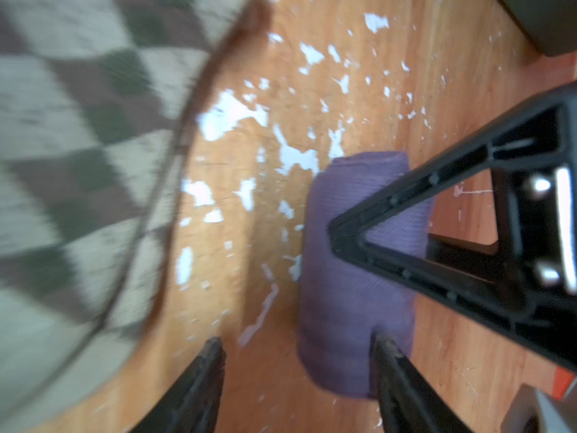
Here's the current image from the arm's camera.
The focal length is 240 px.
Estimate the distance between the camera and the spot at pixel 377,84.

146 mm

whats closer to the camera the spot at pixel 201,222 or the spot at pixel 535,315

the spot at pixel 535,315

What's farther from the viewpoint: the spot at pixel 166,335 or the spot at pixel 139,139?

the spot at pixel 166,335

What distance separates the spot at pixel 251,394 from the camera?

129 mm

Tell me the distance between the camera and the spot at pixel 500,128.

55 mm

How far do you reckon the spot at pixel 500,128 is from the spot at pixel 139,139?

106 mm

